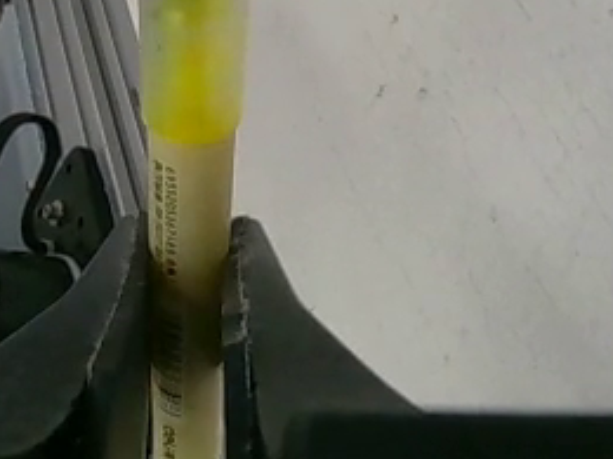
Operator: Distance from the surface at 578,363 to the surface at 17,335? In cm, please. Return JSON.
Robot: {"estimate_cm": 20}
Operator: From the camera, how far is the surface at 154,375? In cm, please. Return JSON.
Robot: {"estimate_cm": 14}
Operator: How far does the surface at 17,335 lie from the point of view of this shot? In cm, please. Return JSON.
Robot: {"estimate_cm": 9}
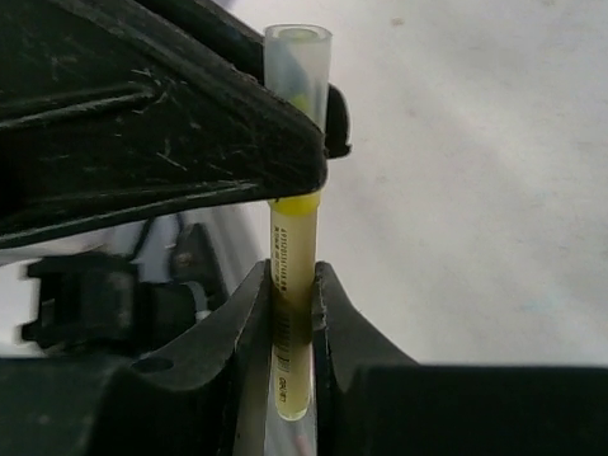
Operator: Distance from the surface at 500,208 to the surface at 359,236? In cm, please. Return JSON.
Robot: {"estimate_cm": 10}
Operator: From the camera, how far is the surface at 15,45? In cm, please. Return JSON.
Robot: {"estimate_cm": 9}
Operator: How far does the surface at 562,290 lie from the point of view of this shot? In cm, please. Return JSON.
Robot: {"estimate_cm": 21}
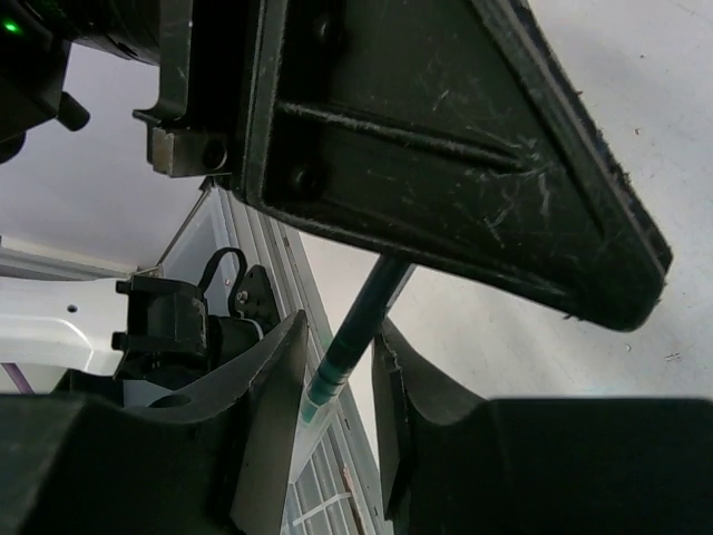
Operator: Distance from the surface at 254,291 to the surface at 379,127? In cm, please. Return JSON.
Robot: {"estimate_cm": 42}
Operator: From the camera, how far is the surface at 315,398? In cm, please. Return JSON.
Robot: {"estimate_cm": 13}
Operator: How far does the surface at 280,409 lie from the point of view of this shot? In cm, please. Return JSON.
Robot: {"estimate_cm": 11}
